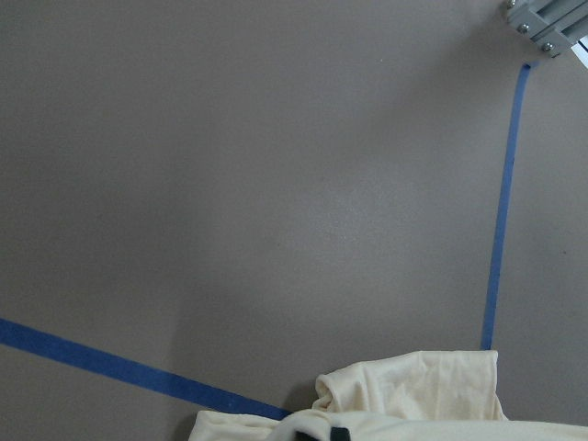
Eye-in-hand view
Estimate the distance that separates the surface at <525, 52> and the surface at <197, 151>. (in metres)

roughly 0.333 metres

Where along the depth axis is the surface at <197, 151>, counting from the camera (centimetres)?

roughly 24.8 centimetres

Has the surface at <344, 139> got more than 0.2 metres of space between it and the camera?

yes

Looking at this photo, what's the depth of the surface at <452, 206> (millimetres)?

roughly 319 millimetres

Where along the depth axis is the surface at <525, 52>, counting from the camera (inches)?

roughly 15.7 inches

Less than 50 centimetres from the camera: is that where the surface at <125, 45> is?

yes

